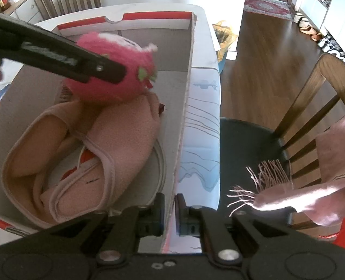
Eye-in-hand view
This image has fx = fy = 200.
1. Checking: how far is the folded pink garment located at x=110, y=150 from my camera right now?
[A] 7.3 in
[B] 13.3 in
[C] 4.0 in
A
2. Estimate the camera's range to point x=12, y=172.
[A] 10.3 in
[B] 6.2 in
B
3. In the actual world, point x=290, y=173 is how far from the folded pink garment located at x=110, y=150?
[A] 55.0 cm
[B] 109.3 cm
A
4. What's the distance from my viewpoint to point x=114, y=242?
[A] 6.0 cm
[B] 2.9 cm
A
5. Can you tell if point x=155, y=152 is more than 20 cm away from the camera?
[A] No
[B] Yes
B
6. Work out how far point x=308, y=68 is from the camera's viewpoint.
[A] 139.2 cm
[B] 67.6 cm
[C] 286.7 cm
A
